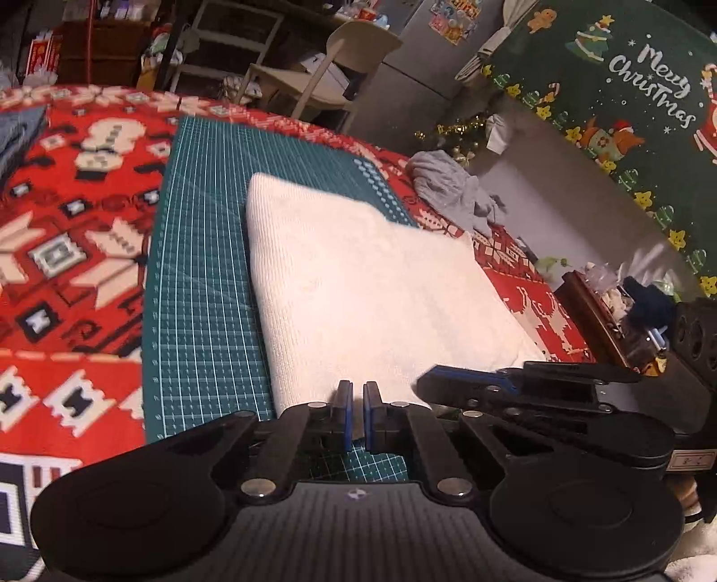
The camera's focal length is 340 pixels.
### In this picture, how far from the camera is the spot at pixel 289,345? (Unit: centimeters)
Depth: 17.2 cm.

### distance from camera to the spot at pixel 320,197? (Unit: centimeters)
The spot at pixel 320,197 sits about 27.0 cm away.

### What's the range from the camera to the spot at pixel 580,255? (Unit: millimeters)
Approximately 1082 mm.

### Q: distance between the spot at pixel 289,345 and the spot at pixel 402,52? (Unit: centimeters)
Estimated: 167.1 cm.

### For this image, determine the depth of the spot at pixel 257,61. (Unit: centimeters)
About 135.3 cm from the camera.

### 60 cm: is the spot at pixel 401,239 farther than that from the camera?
No

